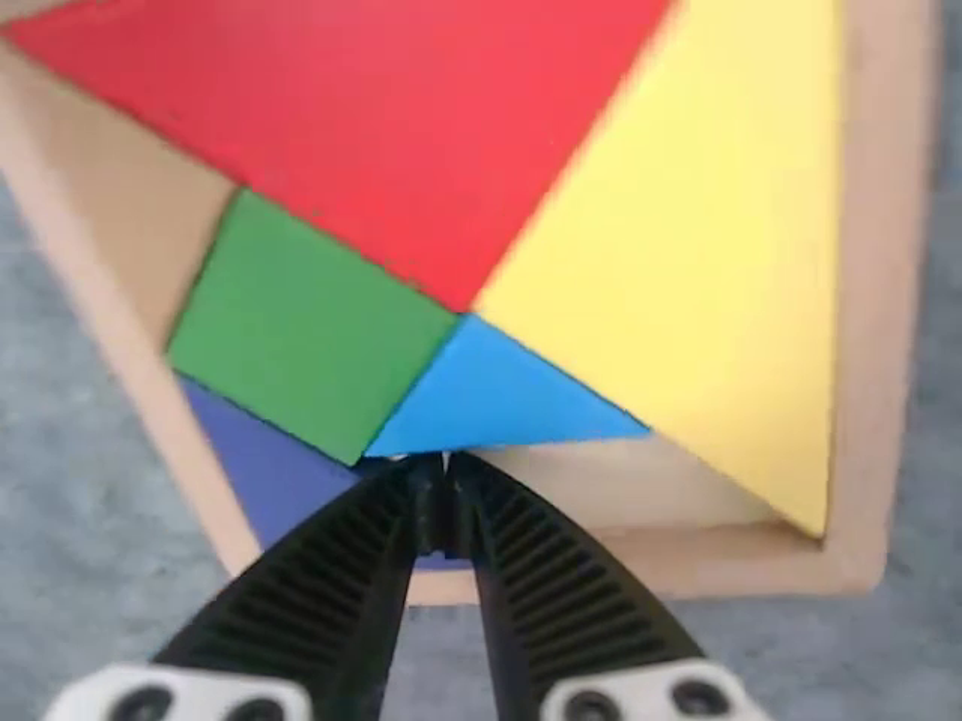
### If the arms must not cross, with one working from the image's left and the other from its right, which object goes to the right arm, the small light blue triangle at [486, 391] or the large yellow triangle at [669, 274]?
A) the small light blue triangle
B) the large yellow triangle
B

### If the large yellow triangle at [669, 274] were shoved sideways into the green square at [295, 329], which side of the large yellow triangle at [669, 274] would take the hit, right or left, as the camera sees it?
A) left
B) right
A

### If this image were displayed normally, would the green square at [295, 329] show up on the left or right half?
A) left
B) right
A

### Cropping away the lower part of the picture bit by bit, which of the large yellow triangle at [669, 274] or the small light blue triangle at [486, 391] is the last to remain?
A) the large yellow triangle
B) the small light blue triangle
A

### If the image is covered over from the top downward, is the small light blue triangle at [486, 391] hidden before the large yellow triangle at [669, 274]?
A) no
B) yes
A

